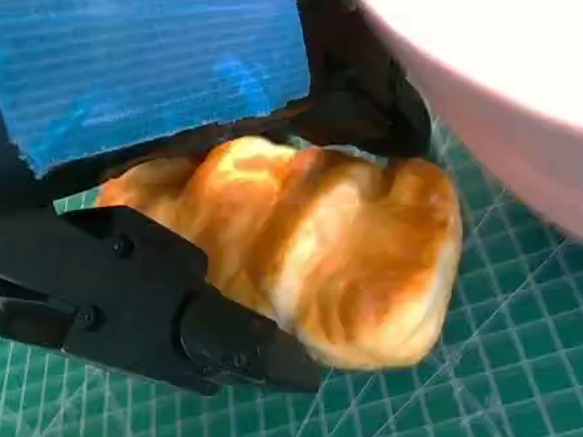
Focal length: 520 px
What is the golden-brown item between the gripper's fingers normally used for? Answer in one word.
Eating

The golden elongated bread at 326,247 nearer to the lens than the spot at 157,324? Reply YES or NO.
NO

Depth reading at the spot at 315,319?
about 5in

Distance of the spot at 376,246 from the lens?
about 5in

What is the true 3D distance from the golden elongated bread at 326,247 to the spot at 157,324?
about 2in

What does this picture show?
A black robot gripper is closing around a golden-brown bread roll on a green gridded mat, with part of a pink and white object at the upper right.

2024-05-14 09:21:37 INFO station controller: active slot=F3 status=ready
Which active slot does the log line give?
Slot F3

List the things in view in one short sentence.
There is a bread roll, a black gripper with blue tape on it, a green gridded mat and part of a pink and white object.

